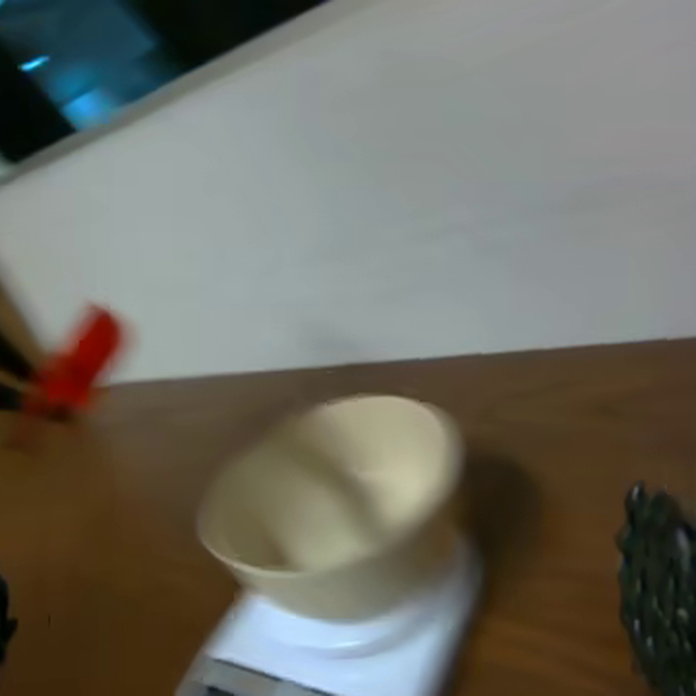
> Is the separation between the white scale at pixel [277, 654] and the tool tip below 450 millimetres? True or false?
true
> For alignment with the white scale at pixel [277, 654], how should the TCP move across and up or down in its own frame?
9 millimetres to the left and 268 millimetres down
